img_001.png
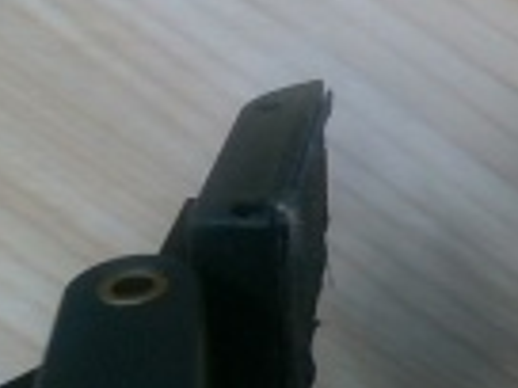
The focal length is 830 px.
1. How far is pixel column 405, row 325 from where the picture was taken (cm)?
I'd estimate 11.8 centimetres.
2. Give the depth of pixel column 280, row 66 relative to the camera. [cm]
That's 13.8 centimetres.
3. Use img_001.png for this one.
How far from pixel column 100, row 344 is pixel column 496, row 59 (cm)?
~9.2 centimetres
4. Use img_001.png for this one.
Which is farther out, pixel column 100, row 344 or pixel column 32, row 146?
Pixel column 32, row 146 is further.
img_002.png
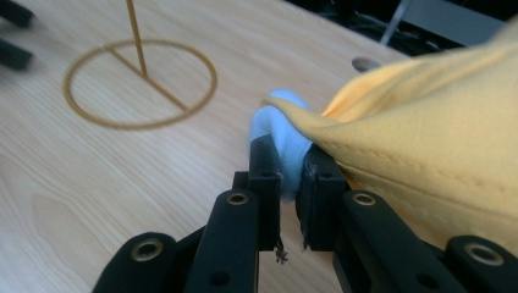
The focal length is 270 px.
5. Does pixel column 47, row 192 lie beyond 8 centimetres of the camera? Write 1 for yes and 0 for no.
1
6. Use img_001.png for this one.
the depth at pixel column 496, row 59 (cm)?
It's 13.4 centimetres away.
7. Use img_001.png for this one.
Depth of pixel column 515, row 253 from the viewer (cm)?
Roughly 12.0 centimetres from the viewpoint.
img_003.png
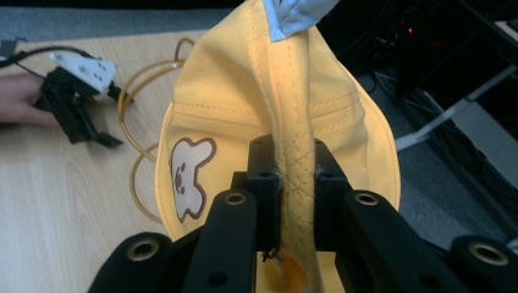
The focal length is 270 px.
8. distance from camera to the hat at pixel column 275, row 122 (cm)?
Approximately 8.7 centimetres.
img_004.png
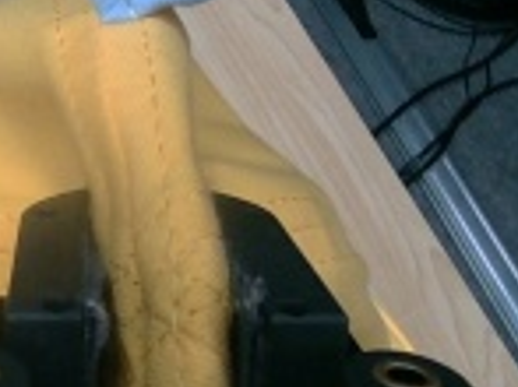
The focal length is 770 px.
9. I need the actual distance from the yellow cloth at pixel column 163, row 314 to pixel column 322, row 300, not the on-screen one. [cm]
About 1.6 centimetres, straight-line.
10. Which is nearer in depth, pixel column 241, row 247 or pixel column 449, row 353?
Pixel column 241, row 247, by the look of it.
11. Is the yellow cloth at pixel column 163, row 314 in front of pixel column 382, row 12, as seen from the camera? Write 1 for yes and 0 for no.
1
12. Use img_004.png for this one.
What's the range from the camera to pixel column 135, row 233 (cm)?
Approximately 8.5 centimetres.
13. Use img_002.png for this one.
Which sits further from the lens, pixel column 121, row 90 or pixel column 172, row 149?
Pixel column 121, row 90 is further away.
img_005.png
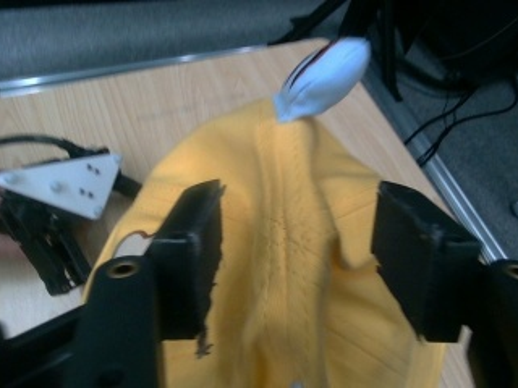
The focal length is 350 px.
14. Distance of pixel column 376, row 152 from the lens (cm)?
It's roughly 49.0 centimetres from the lens.
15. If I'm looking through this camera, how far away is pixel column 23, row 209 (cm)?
Close to 27.4 centimetres.
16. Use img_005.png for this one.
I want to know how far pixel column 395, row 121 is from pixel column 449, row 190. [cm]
Around 36.2 centimetres.
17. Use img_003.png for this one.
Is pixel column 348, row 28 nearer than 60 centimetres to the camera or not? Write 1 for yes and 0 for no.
0
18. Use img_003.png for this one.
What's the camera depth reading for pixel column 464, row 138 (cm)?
That's 186.7 centimetres.
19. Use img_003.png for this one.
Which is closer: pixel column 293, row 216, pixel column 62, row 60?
Pixel column 293, row 216 is in front.
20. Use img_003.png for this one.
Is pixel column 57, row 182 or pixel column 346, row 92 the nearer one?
Pixel column 346, row 92 is closest.
